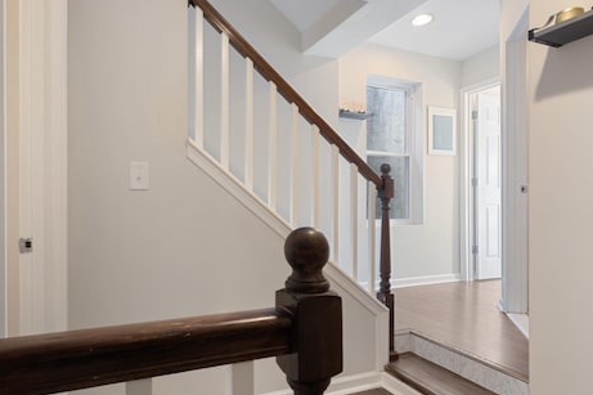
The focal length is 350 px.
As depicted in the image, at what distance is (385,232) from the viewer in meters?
2.37

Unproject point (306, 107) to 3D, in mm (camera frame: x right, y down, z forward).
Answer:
(49, -518, 2050)

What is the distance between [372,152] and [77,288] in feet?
10.5

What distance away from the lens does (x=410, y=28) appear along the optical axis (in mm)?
3560

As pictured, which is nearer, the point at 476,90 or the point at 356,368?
the point at 356,368

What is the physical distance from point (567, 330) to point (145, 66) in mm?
2060

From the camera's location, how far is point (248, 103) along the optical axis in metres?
1.87

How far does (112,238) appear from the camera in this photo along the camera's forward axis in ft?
5.08

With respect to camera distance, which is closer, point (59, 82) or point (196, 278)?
point (59, 82)

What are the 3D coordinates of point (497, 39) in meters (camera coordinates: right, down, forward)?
(2.04, -1.62, 3.85)

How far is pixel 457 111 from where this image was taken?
169 inches

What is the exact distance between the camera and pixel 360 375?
83.9 inches

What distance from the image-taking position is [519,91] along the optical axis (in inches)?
121

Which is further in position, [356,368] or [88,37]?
[356,368]

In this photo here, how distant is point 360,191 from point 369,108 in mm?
1012

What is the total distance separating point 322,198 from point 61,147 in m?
2.11

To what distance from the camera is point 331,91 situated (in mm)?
3118

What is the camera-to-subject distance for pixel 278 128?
111 inches

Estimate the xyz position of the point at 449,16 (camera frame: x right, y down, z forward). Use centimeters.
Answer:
(138, -166, 340)

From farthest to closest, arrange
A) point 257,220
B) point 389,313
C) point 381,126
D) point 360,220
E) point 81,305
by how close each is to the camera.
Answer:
point 381,126 → point 360,220 → point 389,313 → point 257,220 → point 81,305

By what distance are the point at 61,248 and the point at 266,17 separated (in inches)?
94.4

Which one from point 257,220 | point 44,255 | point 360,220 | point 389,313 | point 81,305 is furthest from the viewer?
point 360,220

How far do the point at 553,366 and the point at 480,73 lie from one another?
11.6 feet
